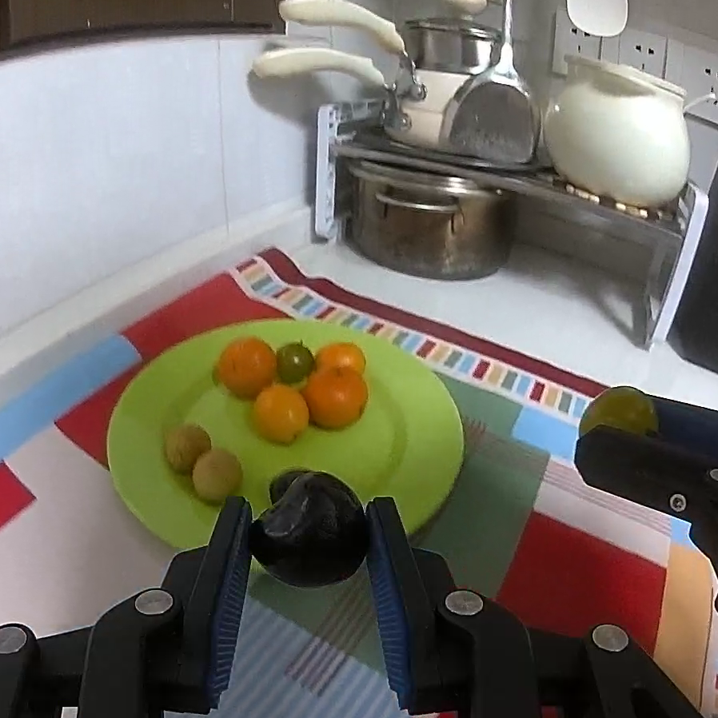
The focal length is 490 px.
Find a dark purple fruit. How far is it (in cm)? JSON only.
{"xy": [310, 540], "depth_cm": 10.9}
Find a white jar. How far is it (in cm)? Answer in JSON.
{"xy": [618, 136], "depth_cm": 32.0}
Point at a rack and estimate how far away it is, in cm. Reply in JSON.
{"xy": [607, 210], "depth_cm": 36.1}
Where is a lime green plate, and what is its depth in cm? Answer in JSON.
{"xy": [394, 436], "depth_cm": 30.7}
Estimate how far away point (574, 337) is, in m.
0.42
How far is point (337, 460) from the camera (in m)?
0.29
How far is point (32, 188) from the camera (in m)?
0.28
